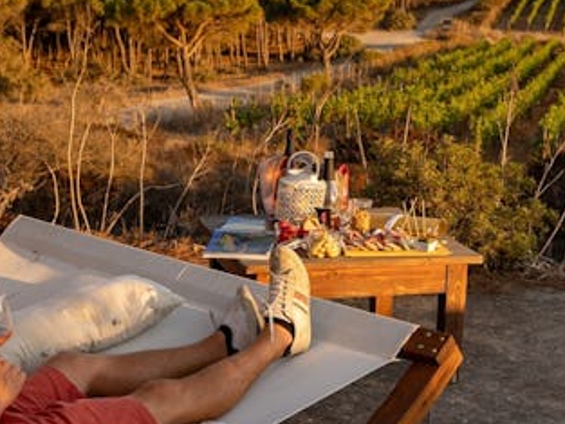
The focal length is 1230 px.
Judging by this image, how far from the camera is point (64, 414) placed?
2.60 meters

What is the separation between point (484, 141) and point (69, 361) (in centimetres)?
1145

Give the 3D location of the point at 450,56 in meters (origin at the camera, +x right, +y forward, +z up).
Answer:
(3.45, 25.88, 3.20)

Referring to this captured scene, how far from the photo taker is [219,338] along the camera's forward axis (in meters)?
3.43

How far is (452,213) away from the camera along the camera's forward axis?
21.5 feet

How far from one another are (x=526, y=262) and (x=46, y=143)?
13.1ft

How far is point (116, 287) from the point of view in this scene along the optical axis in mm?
3681

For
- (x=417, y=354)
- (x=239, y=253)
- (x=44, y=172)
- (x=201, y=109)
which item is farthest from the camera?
(x=201, y=109)

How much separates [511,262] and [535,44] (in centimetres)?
2562

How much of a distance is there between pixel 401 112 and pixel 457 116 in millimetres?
710

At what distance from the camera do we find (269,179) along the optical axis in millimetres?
4745

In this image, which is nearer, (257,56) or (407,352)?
(407,352)

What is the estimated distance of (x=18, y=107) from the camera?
11178 millimetres

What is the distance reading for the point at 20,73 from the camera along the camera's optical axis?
71.3ft

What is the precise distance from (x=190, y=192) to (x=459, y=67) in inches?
592

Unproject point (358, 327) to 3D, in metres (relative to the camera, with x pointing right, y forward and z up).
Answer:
(0.21, 3.42, -0.32)

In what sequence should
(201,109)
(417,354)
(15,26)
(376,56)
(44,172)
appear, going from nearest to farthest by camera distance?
(417,354)
(44,172)
(201,109)
(15,26)
(376,56)

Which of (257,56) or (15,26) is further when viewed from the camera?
(257,56)

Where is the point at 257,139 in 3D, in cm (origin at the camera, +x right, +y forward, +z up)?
(-29, 1352, 79)

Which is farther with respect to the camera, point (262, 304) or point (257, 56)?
point (257, 56)

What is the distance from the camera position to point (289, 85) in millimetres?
23558

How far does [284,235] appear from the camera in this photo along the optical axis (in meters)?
4.56

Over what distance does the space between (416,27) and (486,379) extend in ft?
159
